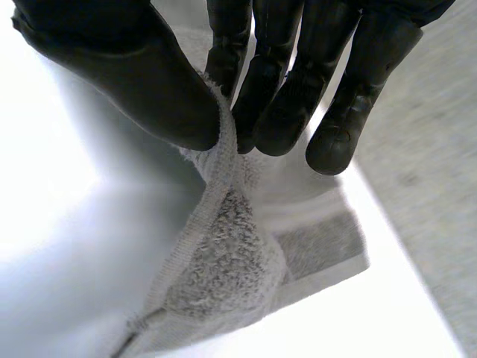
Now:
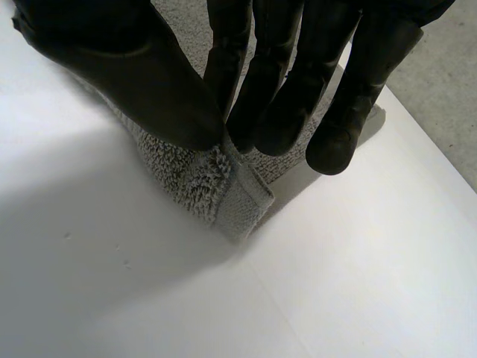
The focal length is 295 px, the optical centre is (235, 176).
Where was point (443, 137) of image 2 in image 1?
[431, 276]
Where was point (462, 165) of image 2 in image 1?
[447, 310]
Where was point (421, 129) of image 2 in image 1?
[409, 262]
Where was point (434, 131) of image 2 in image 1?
[422, 267]
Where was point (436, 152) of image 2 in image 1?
[420, 292]
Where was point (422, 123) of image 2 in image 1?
[411, 255]
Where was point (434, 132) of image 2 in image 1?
[422, 267]
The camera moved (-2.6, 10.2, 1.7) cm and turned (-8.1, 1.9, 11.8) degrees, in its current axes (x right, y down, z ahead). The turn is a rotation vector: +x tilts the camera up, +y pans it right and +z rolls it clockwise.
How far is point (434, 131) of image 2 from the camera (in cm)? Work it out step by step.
Match in image 1: (422, 267)
Lens distortion: small
With the camera's turn undone = (422, 267) rotated by (8.1, -1.9, -11.8) degrees = (414, 185)
Disparity in y = 185 - 131 = 54 px
Pixels from centre = 185 - 176 = 9 px
Depth = (focal length × move down - pixels from centre × move ahead) / disparity = (295 × 10.2 - 9 × 1.7) / 54 = (3009 - 15.3) / 54 = 2993.7 / 54 = 55.4 cm
